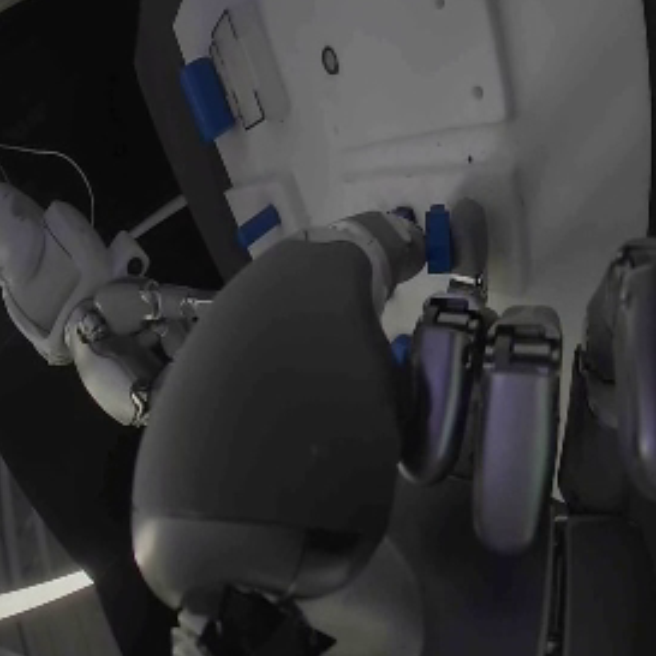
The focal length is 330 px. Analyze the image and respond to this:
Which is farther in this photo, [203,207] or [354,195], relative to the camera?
[203,207]

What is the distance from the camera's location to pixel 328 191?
22.0 cm

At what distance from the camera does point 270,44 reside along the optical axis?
18.4 centimetres

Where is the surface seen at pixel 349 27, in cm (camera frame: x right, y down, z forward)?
(0.6, -11.0, 12.5)

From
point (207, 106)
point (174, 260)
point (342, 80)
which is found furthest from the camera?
point (174, 260)

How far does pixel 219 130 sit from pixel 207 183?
200 mm

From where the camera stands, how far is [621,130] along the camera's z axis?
69mm

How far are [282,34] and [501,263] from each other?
0.551 feet

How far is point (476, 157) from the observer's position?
0.396 ft

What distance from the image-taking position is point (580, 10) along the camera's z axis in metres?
0.060

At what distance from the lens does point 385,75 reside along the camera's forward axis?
4.91 inches

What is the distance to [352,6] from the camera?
0.117 meters

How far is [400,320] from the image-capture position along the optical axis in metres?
0.230

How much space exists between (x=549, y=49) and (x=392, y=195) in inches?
3.78

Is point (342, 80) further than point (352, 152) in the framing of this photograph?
No

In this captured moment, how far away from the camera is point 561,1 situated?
63 millimetres

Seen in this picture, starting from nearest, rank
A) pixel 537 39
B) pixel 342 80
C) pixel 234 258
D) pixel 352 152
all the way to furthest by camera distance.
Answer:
pixel 537 39 < pixel 342 80 < pixel 352 152 < pixel 234 258

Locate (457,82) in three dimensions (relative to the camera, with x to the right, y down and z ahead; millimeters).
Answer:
(47, -73, 101)

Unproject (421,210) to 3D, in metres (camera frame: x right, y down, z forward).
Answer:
(0.045, -0.046, 0.150)

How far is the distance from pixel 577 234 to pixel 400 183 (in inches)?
3.40

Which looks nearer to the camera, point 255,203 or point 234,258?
point 255,203

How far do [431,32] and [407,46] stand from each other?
13 millimetres
